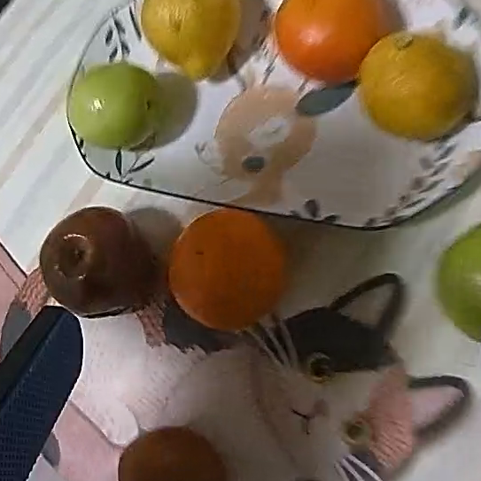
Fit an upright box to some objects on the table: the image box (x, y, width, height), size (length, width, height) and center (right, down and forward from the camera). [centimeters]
1. green apple: [67, 62, 92, 87], [5.1, 4.4, 6.0], [-7.1, -7.4, 33.1] cm

